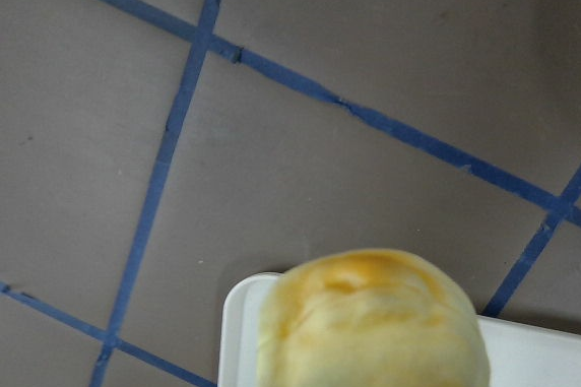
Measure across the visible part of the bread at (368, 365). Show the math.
Physical span ≈ 6.8 cm
Edges: (257, 365), (488, 365)
Span in pixels = 488 - 257 = 231 px
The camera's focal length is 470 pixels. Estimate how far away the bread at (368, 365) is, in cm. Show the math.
Depth = focal length × physical span / span in pixels = 470 × 6.8 / 231 = 13.8 cm
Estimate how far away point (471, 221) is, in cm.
29.1
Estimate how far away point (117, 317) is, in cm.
35.6
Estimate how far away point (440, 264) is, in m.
0.303
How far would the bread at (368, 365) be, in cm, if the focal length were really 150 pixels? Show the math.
Depth = focal length × physical span / span in pixels = 150 × 6.8 / 231 = 4.4 cm
